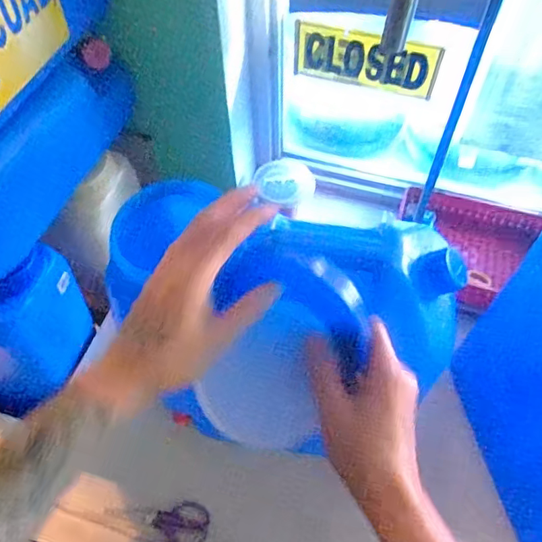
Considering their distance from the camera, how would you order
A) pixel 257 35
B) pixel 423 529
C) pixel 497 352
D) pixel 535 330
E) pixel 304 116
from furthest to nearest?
pixel 304 116
pixel 257 35
pixel 497 352
pixel 535 330
pixel 423 529

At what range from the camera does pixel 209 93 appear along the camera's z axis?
0.836m

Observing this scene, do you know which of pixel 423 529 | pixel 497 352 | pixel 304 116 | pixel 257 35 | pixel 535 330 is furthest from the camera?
pixel 304 116

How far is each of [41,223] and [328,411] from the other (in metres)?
0.482

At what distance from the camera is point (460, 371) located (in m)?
0.724

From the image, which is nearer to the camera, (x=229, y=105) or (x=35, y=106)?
(x=35, y=106)

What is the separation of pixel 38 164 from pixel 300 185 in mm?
431

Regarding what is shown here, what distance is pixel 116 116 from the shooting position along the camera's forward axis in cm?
77.5

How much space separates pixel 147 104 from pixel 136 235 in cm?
40.0

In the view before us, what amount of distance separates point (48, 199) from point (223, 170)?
0.299 m

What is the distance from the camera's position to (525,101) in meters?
0.765

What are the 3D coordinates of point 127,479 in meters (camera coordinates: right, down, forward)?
(-0.195, 0.283, 0.702)

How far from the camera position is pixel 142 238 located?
0.494 metres

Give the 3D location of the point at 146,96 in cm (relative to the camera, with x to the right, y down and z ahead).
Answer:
(-19.4, -27.3, 80.6)

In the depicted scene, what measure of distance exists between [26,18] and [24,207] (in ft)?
0.721

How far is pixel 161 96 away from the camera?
81.5 centimetres

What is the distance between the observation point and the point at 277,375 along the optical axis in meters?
0.386

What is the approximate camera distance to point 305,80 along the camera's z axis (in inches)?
36.56

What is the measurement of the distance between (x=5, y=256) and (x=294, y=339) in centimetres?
43.0

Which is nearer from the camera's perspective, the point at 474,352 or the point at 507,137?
the point at 474,352

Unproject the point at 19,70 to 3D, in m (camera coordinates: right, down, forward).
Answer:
(-0.262, -0.209, 0.539)

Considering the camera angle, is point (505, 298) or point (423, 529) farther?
point (505, 298)

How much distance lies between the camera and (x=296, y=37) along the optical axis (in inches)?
31.54
